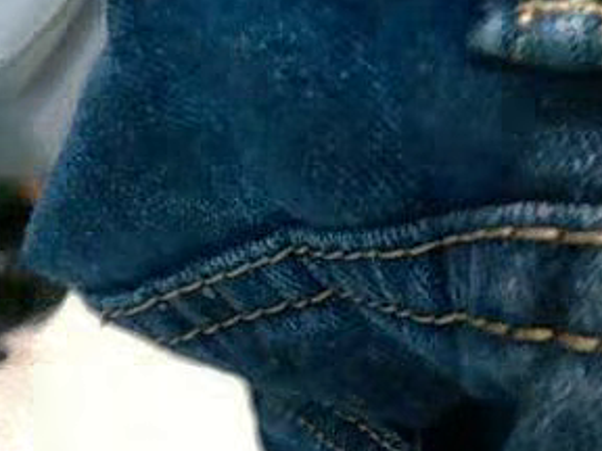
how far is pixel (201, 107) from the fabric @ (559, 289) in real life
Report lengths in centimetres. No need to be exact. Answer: 4 cm
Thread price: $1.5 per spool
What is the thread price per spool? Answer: The thread costs $1.5 per spool.
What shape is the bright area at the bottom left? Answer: irregular, with a pointed top
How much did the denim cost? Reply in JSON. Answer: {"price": null, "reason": "can't tell from the photo"}
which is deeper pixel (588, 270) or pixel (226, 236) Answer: Pixel (226, 236)
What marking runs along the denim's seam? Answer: two rows of tan stitching
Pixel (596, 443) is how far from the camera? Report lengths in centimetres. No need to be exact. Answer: 6 cm
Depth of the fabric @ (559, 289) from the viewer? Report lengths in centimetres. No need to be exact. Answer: 7 cm
